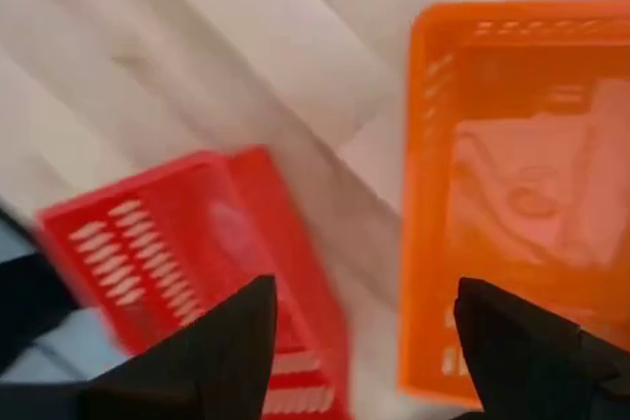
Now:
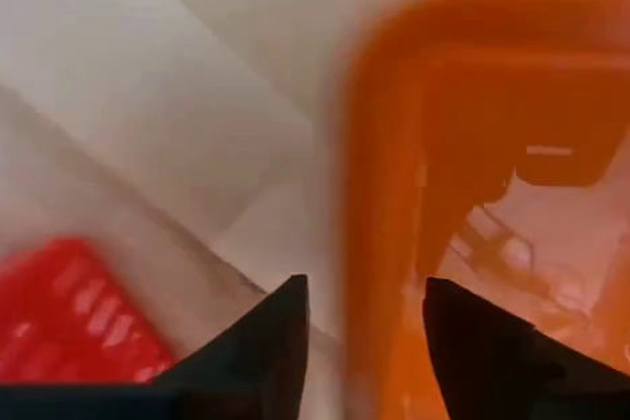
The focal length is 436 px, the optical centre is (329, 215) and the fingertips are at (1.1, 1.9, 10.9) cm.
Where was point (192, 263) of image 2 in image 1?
[326, 165]
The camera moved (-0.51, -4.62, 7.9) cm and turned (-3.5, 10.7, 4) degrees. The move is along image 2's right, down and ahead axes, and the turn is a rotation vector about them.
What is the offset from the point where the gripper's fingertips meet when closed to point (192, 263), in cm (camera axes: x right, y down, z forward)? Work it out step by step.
Same point in image 1: (326, 165)
Lens distortion: small
Without the rotation = (326, 165) rotated by (3.5, -10.7, -4) degrees = (239, 140)
Shift in y = 140 − 263 = -123 px
Pixels from centre = 140 − 215 = -75 px
Depth = (focal length × move down − pixels from centre × move ahead) / shift = (436 × (-4.62) − (-75) × 7.9) / (-123) = (-2014.32 − (-592.5)) / (-123) = -1421.82 / (-123) = 11.6 cm
Right of the camera = (x − centre x) × depth / focal length = (192 − 329) × 11.6 / 436 = -3.6 cm
Down from the camera = (y − centre y) × depth / focal length = (263 − 215) × 11.6 / 436 = 1.3 cm
From the fingertips = (right, down, depth) − fingertips = (-3.6, 1.3, 11.6) − (1.1, 1.9, 10.9) = (-4.7, -0.6, 0.7) cm
If I closed now, would that point be between the fingertips? maybe
